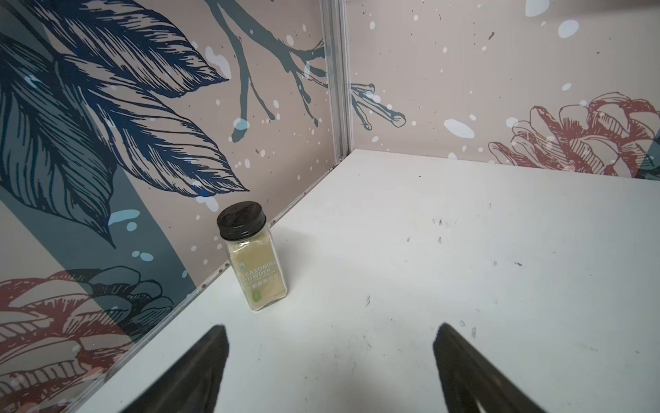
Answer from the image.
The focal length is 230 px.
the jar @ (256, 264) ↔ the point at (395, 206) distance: 24.3 centimetres
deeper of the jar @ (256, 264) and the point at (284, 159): the point at (284, 159)
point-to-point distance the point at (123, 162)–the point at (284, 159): 26.1 centimetres
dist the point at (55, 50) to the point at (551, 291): 50.7 centimetres
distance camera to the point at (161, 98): 27.2 centimetres
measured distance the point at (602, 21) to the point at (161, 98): 62.7 centimetres
